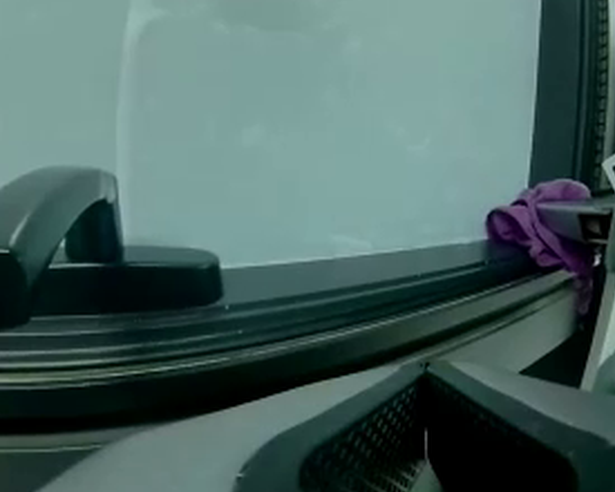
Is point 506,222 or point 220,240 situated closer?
point 220,240

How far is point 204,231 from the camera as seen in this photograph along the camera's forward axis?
8.32 inches

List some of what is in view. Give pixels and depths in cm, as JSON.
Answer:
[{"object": "cloth", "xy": [533, 226], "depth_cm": 27.5}]

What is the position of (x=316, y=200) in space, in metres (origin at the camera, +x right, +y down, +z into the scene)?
(0.006, -0.031, 0.233)

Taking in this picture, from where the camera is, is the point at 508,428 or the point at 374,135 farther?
the point at 374,135

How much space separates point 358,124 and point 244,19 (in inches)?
4.08

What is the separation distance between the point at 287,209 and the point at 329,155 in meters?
0.05

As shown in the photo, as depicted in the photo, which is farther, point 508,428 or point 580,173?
point 580,173

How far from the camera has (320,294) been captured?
0.641 ft

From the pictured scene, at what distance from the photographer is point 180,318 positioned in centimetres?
15.8

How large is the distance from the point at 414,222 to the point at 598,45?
27.7 centimetres

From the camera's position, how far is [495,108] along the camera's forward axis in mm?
274

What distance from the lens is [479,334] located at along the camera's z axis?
22.4cm

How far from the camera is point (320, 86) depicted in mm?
210

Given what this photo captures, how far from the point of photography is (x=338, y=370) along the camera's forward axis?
0.18 metres

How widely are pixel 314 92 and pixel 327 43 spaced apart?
0.117 ft

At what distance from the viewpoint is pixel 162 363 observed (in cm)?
14.0

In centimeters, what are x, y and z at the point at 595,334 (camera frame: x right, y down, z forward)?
(32.6, 12.2, 30.5)
